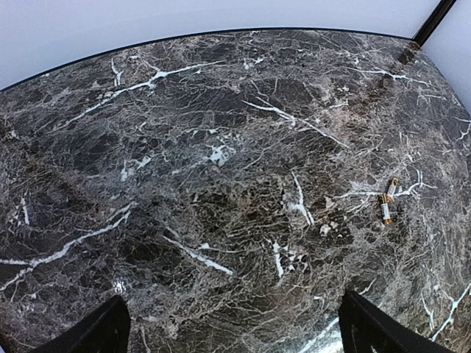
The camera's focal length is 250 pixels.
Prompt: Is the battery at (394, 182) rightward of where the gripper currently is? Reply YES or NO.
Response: YES

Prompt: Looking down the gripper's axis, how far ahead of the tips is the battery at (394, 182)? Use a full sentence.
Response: Measured along the approach axis, the fingertips are short of the battery at (394, 182) by 23.1cm.

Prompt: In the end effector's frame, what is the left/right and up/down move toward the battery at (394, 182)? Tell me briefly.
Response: Shift 24.4cm to the right and 5.0cm down.

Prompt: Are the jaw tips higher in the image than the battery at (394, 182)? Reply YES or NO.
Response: NO.

